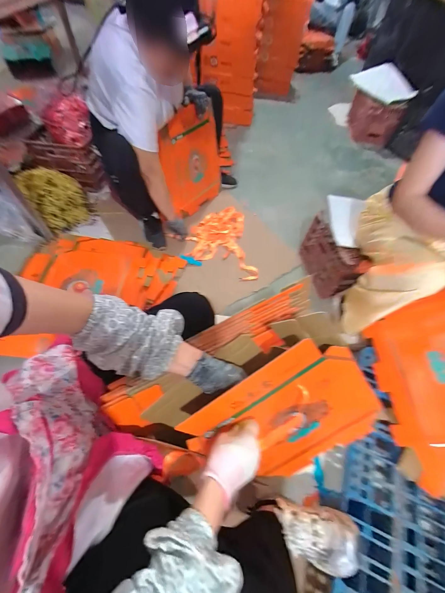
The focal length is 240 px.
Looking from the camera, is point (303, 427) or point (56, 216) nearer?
point (303, 427)

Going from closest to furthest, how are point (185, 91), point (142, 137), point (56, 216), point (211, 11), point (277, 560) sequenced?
point (277, 560)
point (211, 11)
point (142, 137)
point (185, 91)
point (56, 216)

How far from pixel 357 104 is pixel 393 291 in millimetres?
1699

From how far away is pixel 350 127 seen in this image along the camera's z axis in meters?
1.791

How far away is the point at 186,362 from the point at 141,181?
0.895 m

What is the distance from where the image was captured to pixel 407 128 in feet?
5.409

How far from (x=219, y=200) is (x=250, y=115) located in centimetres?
93.0

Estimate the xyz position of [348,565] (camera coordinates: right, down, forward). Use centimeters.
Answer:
(24.9, 53.2, 47.8)

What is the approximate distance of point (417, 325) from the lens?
690 mm

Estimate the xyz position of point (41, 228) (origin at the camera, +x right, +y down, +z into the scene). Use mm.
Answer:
(-774, -291, 1035)

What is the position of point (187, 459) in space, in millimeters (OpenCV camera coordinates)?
(-93, 435, 644)

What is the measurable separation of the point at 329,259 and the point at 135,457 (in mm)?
994

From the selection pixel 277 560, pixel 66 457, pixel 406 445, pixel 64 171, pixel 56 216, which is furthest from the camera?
pixel 64 171

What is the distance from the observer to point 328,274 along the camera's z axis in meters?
1.037

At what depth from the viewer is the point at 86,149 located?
124.5 centimetres

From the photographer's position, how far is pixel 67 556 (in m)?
0.302

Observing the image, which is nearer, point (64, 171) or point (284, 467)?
point (284, 467)

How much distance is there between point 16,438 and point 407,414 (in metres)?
0.803

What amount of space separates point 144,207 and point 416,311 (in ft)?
3.632

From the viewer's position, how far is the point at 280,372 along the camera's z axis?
396 mm

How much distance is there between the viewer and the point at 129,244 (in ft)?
3.560

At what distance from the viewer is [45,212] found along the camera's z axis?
1.133m

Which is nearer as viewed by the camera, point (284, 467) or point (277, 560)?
point (277, 560)
